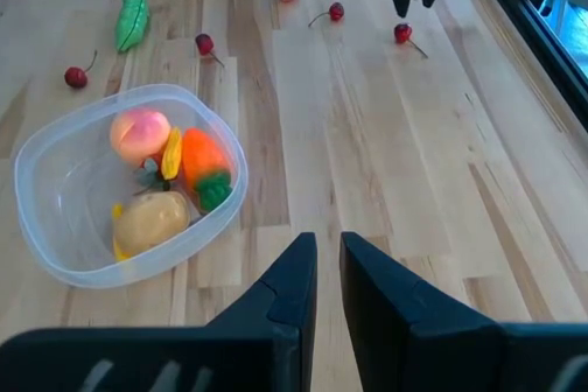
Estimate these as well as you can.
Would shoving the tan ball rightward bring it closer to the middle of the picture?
yes
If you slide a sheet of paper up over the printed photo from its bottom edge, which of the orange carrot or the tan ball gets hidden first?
the tan ball
